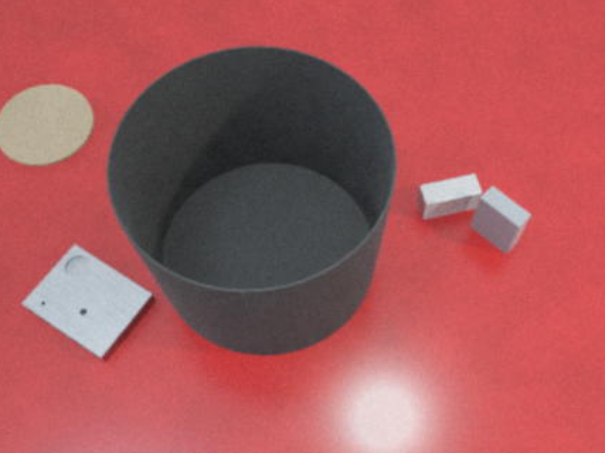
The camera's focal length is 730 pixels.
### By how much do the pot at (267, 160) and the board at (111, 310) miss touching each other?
0.4 inches

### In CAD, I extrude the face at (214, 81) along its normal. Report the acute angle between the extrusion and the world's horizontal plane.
2°

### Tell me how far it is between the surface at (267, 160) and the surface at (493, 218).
9.3 inches

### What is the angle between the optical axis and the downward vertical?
29°

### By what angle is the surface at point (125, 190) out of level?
88°

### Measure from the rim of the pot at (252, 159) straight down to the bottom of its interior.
6.3 inches

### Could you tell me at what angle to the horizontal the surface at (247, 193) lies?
0°

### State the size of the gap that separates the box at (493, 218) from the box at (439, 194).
0.3 inches

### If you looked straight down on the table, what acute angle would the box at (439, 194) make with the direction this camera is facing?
81°

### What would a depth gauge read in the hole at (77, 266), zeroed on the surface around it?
0.2 inches

